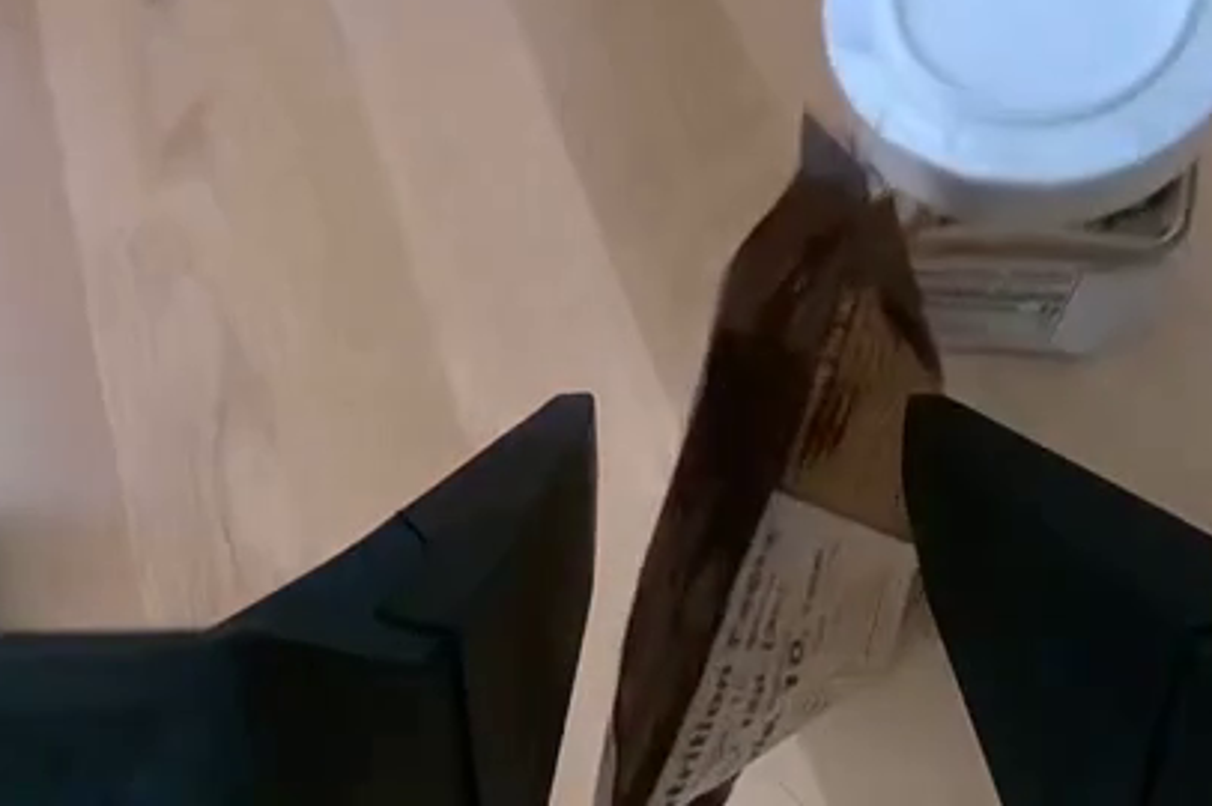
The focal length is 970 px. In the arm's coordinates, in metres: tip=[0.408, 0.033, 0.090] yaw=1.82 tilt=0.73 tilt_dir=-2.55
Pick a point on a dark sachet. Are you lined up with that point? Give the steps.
Dark sachet: pixel (768, 523)
Spot straight below the gripper: (757, 447)
Error right in the picture ≈ 0.003 m
Error up in the picture ≈ -0.009 m
Picture right, in the arm's axes = (cos(yaw), sin(yaw)) = (cos(1.82), sin(1.82)) = (-0.247, 0.969)
Picture up, in the arm's axes = (-sin(yaw), cos(yaw)) = (-0.969, -0.247)
Move = error right × picture right + error up × picture up = 0.003 × (-0.247, 0.969) + (-0.009) × (-0.969, -0.247) = (0.008, 0.005) m
New position = tip + move = (0.408, 0.033) + (0.008, 0.005) = (0.416, 0.038) m
Length of the move = √(0.008² + 0.005²) = 0.009 m
Lined up (within 0.02 m)? 0.009 < 0.02, so yes
